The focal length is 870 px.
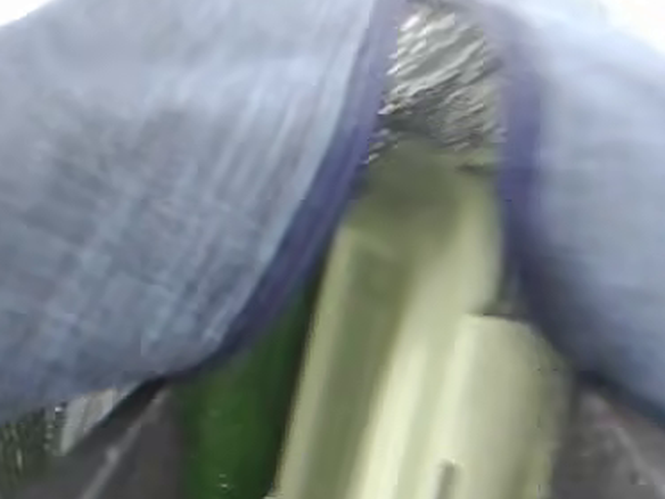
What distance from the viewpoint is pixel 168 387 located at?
11.2 cm

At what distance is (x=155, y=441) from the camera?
0.104 m

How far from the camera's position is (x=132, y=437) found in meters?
0.099

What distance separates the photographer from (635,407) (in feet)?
0.346

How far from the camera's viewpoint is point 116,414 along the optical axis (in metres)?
0.104

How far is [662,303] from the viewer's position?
10.2 cm
